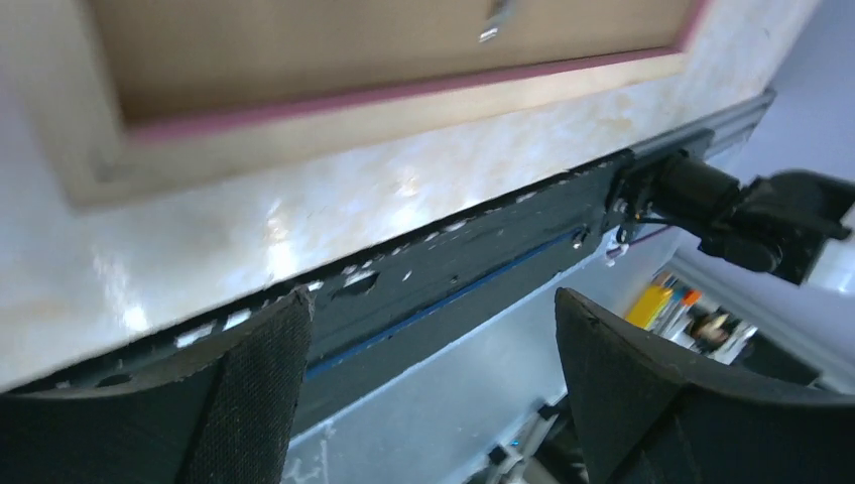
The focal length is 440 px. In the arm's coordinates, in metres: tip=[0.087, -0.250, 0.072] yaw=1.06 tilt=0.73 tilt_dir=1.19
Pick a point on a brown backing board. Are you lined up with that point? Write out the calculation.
Brown backing board: pixel (203, 54)
Going straight down, the gripper lands at: (335, 208)
Error right in the picture ≈ -0.031 m
Error up in the picture ≈ 0.074 m
Picture right, in the arm's axes = (cos(yaw), sin(yaw)) = (cos(1.06), sin(1.06)) = (0.489, 0.872)
Picture up, in the arm's axes = (-sin(yaw), cos(yaw)) = (-0.872, 0.489)
Move = error right × picture right + error up × picture up = -0.031 × (0.489, 0.872) + 0.074 × (-0.872, 0.489) = (-0.080, 0.009) m
New position = tip + move = (0.087, -0.250) + (-0.080, 0.009) = (0.007, -0.241) m
Distance to move = √((-0.080)² + 0.009²) = 0.081 m
Lined up (within 0.02 m)? 0.081 ≥ 0.02, so no
